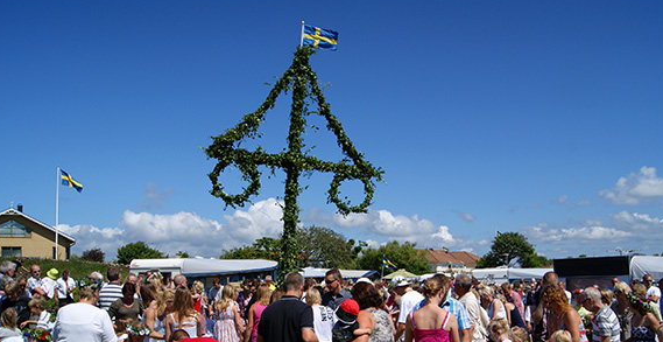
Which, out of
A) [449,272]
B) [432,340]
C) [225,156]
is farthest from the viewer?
[449,272]

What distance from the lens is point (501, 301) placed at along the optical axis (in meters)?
8.96

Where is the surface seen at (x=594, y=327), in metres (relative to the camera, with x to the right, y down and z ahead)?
(3.08, 1.82, 6.25)

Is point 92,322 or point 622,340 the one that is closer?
point 92,322

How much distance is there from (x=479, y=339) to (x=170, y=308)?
431 centimetres

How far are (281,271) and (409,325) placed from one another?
25.9ft

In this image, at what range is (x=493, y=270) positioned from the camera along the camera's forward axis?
104ft

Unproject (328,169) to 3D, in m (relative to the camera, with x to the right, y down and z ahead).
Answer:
(-0.09, -0.03, 13.96)

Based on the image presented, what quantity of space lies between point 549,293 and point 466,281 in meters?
1.15

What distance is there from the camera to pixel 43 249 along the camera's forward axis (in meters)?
47.1

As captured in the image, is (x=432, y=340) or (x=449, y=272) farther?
(x=449, y=272)

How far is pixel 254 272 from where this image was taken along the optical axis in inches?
1147

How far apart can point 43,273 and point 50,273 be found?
60.3 feet

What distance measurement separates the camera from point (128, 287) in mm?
7736

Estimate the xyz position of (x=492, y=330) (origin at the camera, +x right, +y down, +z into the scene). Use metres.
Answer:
(1.98, 1.96, 6.58)

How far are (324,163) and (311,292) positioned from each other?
7.83 meters

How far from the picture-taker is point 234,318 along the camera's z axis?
8.24 meters

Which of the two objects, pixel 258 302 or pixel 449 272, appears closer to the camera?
pixel 258 302

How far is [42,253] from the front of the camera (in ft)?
154

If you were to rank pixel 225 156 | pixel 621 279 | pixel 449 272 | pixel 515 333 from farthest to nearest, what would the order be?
pixel 449 272 → pixel 621 279 → pixel 225 156 → pixel 515 333

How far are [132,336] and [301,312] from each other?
266 centimetres

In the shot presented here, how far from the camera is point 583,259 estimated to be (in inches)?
818

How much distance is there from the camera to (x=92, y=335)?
18.9ft
